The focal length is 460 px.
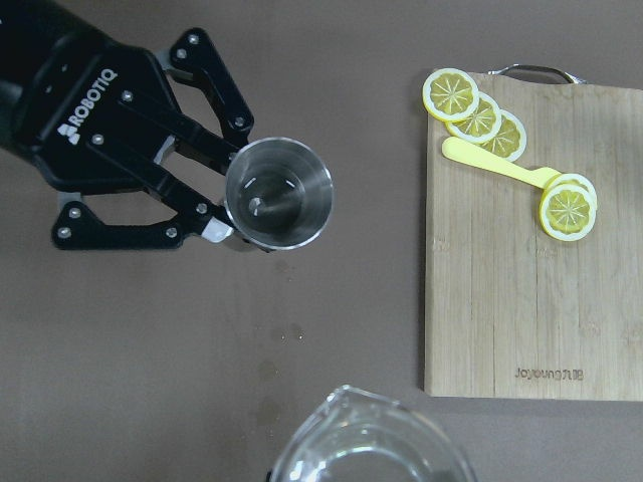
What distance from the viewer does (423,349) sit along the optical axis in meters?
0.454

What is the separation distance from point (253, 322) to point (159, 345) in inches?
3.45

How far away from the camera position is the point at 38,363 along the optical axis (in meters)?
0.412

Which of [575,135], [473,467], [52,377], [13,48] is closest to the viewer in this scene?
[13,48]

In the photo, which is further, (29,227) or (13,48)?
(29,227)

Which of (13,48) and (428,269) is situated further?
(428,269)

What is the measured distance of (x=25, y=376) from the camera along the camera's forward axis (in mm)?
409

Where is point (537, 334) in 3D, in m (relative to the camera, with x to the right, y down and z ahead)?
(0.209, 0.093, 0.453)

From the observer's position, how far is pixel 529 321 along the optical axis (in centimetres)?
45.4

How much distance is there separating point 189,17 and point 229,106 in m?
0.289

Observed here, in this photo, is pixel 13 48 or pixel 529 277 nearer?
pixel 13 48

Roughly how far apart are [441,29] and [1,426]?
57.5cm

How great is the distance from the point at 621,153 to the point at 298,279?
1.199ft

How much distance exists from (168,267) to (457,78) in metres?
0.342

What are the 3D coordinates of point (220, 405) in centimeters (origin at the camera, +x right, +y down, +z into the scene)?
(-9.4, 15.2, 42.5)

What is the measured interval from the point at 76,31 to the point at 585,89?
0.488 m

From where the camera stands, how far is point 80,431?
1.339 ft

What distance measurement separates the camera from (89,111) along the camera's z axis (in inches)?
8.83

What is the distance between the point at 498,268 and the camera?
18.01 inches

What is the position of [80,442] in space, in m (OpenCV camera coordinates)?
(-0.212, 0.178, 0.407)

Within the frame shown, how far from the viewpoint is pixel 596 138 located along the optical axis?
1.603 feet

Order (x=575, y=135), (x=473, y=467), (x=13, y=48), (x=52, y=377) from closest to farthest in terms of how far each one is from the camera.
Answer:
(x=13, y=48), (x=52, y=377), (x=473, y=467), (x=575, y=135)

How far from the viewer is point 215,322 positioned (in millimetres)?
435
